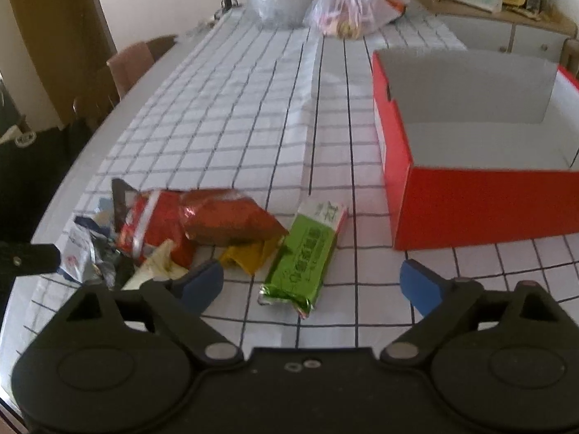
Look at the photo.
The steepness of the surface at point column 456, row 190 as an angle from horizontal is 87 deg.
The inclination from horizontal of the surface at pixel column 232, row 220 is 41 deg.
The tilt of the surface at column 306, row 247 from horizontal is 3 deg.
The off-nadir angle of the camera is 39 deg.
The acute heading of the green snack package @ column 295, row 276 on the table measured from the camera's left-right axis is 69 deg.
